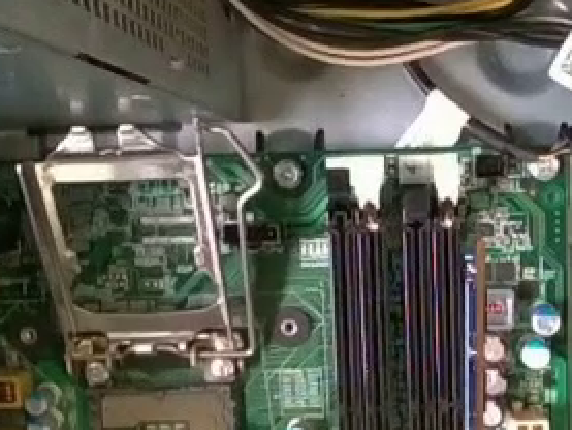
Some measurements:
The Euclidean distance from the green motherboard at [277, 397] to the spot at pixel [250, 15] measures 10.6 centimeters.
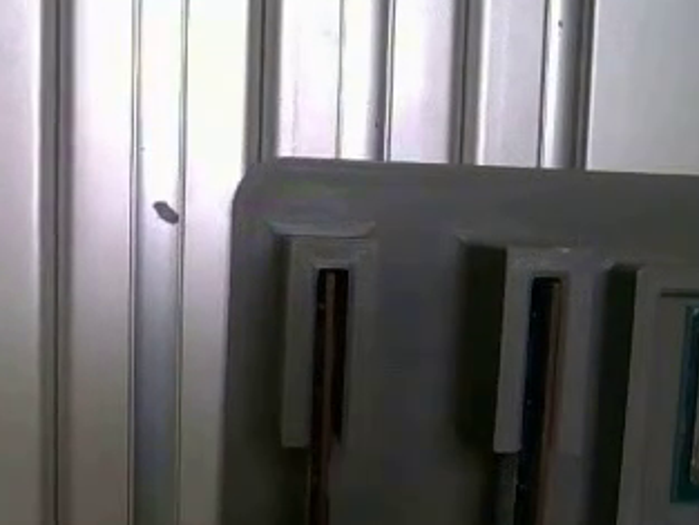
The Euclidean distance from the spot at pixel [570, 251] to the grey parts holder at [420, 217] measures 3.0 centimeters.
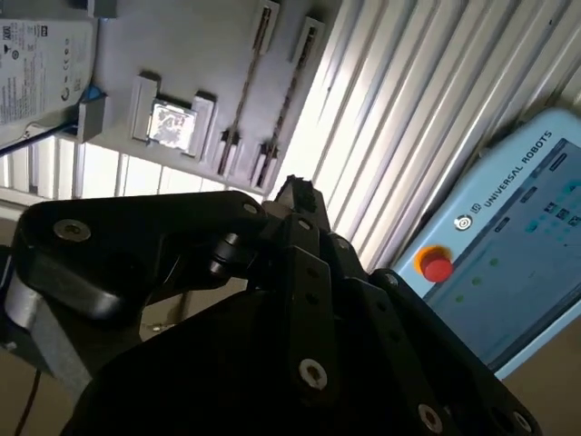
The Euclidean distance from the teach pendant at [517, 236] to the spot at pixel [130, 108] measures 38.6 centimeters.
